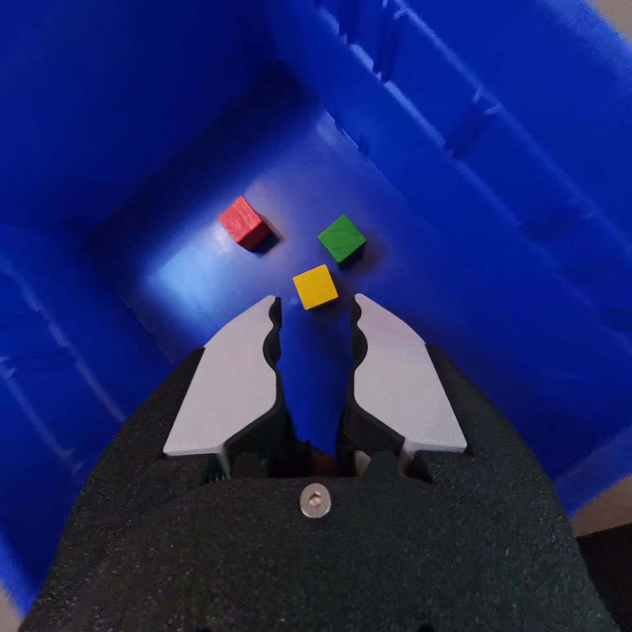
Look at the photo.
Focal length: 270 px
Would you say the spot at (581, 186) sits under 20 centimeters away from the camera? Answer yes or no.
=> Yes.
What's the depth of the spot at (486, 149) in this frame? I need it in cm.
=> Somewhere near 10.0 centimeters.
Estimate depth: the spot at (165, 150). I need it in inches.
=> Somewhere near 6.7 inches.
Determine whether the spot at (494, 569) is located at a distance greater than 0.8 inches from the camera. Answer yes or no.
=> Yes.
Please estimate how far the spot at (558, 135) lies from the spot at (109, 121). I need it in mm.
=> Roughly 198 millimeters in a straight line.
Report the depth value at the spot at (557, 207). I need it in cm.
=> Somewhere near 9.3 centimeters.
